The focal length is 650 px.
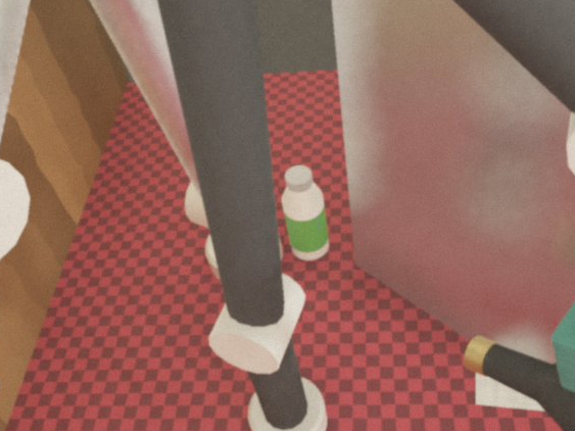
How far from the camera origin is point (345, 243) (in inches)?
32.28

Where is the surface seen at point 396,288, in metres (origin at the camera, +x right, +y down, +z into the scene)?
(0.127, 0.085, 0.755)

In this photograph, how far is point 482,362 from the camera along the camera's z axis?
0.530 metres

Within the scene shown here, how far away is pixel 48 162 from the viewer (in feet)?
2.728

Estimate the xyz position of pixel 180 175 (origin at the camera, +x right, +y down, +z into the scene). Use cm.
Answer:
(-15.4, -5.8, 94.2)

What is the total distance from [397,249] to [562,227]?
0.224 meters

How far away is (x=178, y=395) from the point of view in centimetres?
71.2

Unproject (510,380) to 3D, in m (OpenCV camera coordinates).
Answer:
(0.176, 0.131, 0.512)

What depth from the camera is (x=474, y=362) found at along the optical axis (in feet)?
1.757

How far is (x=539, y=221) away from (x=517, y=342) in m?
0.180

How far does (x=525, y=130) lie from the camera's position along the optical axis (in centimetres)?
46.4

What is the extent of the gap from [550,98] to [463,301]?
28.9cm

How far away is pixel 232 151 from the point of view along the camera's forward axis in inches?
13.76

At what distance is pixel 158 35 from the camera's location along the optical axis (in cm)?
52.1

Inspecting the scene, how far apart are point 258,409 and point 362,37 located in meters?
0.369

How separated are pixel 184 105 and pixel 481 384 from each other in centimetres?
48.1

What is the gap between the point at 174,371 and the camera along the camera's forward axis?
73.2 cm

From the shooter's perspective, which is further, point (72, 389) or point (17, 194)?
point (72, 389)

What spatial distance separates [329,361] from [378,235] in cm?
14.8
